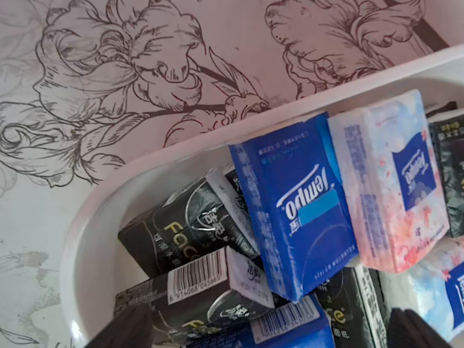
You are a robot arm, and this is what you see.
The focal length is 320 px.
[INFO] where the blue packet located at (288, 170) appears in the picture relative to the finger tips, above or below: Above
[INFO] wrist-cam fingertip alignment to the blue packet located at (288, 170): Right by 0.7 centimetres, up by 1.5 centimetres
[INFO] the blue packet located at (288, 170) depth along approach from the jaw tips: 5.9 centimetres
